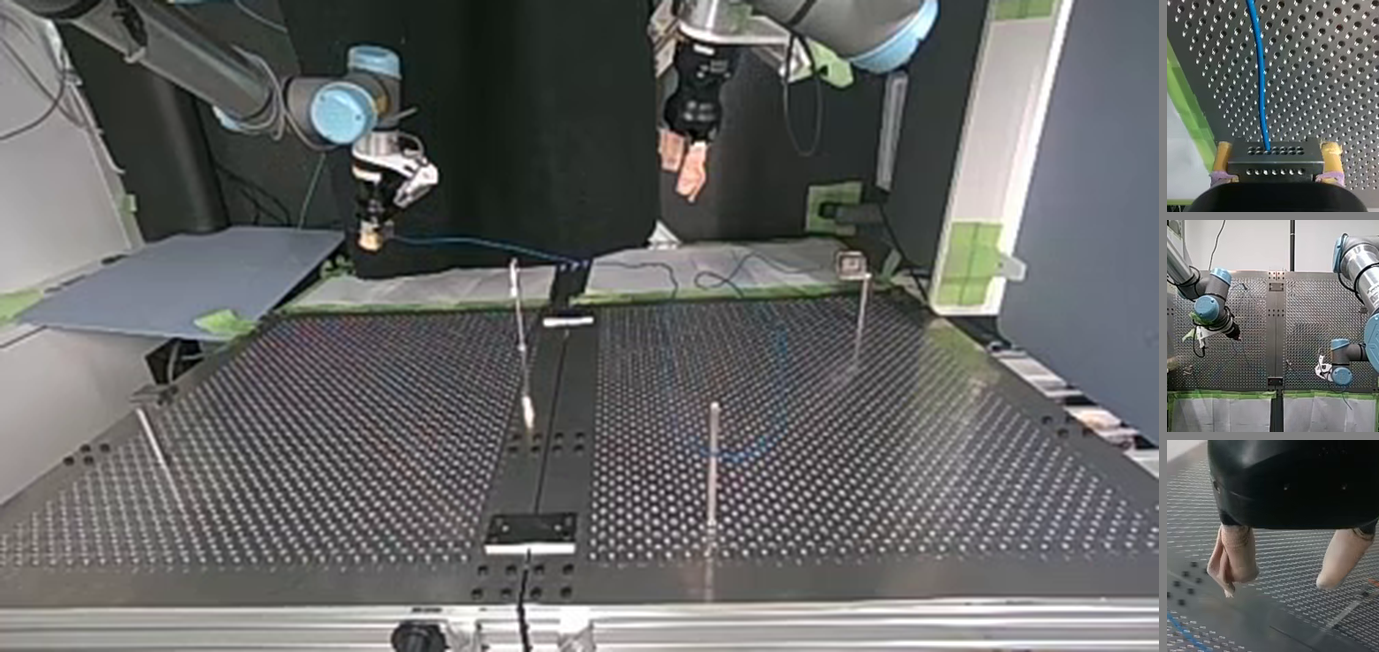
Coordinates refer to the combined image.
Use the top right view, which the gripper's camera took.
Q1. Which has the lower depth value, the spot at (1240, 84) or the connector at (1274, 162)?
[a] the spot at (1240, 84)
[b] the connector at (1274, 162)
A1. b

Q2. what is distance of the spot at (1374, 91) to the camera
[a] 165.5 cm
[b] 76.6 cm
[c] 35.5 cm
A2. c

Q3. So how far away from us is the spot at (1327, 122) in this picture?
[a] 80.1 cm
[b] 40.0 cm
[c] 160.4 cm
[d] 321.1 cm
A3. b

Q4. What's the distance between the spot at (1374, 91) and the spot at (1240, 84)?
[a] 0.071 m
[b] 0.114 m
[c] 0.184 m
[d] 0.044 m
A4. c

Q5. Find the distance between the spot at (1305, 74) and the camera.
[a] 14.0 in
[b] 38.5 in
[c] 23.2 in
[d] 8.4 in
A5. a

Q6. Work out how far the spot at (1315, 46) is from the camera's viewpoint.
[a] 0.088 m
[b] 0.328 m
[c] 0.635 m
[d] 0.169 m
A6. b

